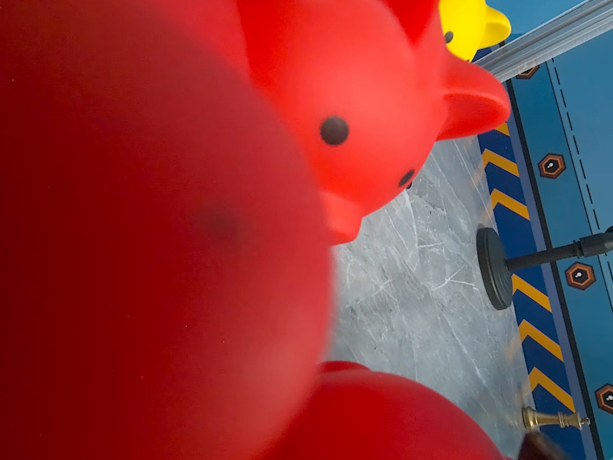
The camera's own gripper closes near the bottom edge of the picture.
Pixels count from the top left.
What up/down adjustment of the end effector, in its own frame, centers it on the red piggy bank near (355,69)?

up: 3.5 in

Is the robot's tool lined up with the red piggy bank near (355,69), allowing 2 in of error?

no

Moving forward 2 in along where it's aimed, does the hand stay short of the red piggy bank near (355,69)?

no

